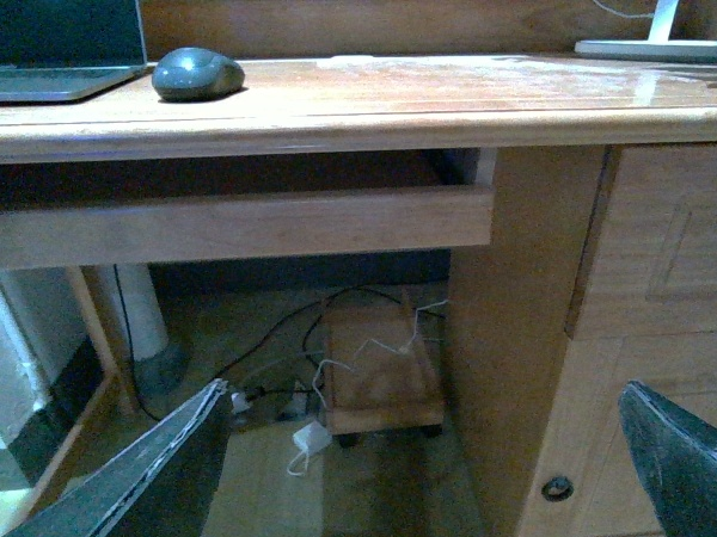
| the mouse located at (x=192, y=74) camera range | 37.7 cm. |
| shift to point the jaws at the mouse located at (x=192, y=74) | 16.1 cm left, then 3.2 cm up. |
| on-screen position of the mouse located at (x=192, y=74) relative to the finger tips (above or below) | Above. |
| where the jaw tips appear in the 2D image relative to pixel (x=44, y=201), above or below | Below. |
